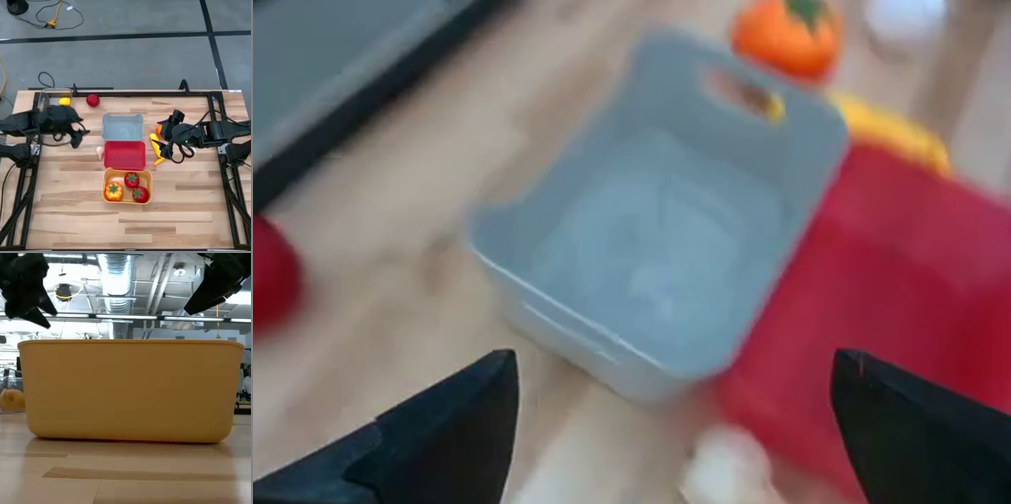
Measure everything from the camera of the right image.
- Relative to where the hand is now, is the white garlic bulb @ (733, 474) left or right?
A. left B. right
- B. right
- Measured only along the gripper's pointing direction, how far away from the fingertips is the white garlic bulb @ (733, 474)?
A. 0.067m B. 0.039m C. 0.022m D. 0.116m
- D. 0.116m
